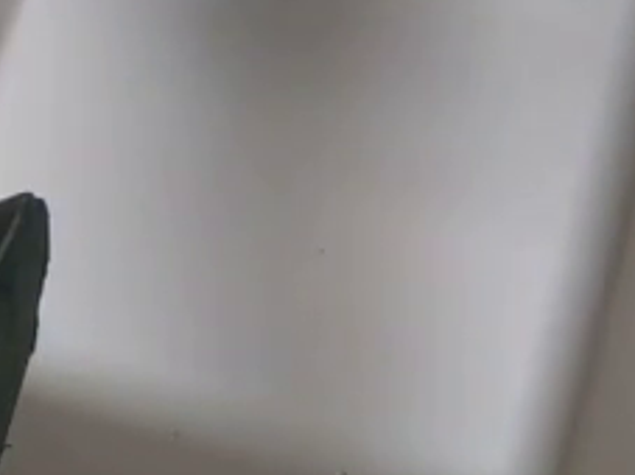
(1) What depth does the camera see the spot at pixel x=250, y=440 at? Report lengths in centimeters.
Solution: 42.7 centimeters
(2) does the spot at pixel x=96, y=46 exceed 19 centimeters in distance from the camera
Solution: Yes
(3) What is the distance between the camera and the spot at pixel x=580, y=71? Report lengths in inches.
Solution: 17.8 inches
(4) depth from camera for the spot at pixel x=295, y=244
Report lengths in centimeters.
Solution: 43.8 centimeters
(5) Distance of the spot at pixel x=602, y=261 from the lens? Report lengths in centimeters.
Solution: 44.1 centimeters
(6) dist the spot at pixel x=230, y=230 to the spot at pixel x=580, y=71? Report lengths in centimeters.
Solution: 19.0 centimeters
